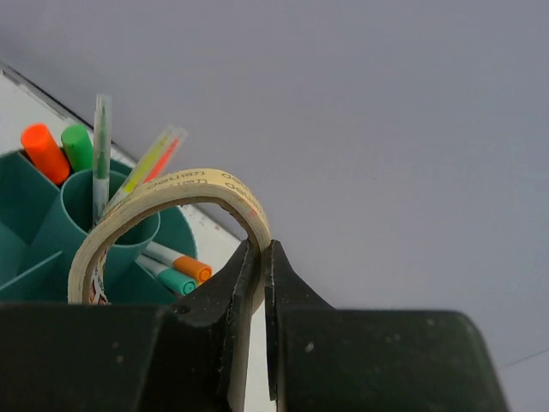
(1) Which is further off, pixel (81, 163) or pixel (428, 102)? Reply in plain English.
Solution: I think pixel (428, 102).
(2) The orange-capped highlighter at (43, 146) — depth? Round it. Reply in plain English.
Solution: 21 cm from the camera.
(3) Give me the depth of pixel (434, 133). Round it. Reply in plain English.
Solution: Around 38 cm.
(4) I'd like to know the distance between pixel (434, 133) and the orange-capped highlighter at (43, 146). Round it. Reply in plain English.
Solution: approx 37 cm
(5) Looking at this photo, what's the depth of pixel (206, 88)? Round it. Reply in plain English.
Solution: Somewhere near 40 cm.
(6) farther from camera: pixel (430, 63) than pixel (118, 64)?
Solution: No.
